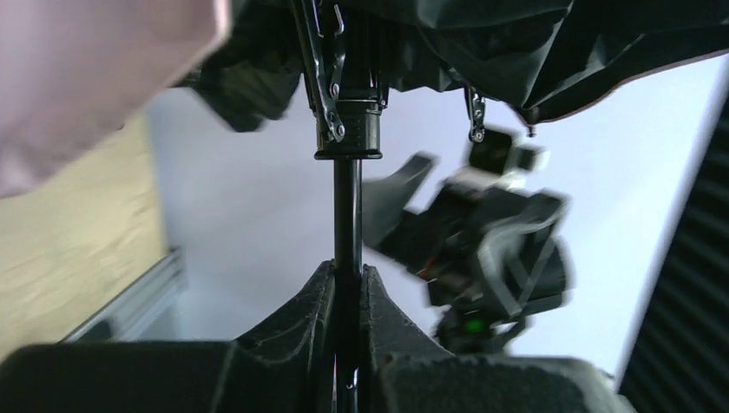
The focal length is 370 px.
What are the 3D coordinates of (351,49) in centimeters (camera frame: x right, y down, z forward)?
(-0.4, -4.5, 10.7)

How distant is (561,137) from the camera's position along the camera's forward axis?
2.023 feet

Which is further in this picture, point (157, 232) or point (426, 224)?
point (157, 232)

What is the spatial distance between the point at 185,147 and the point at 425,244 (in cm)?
53.9

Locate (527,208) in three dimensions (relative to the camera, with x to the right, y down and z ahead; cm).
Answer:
(12.3, 0.2, 27.8)

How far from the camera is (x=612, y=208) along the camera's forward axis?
65.4 cm

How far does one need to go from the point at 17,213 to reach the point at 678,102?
0.928 m

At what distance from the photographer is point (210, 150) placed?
0.658 m

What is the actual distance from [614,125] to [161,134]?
768mm

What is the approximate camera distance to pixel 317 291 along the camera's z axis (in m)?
0.108

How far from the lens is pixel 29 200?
0.435 meters

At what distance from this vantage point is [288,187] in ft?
2.204

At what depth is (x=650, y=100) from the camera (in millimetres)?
589

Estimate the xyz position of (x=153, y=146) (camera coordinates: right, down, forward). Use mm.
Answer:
(-373, -106, 661)

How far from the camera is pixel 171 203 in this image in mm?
699

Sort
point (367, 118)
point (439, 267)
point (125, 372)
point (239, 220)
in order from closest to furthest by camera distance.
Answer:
point (125, 372), point (367, 118), point (439, 267), point (239, 220)

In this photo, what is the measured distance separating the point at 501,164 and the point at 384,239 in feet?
0.426

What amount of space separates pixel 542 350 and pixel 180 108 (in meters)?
0.840

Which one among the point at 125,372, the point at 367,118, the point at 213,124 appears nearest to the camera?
the point at 125,372

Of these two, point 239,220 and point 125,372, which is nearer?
point 125,372

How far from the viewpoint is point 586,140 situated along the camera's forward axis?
2.019 ft

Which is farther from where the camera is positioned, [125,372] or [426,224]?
[426,224]

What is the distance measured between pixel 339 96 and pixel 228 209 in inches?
24.96
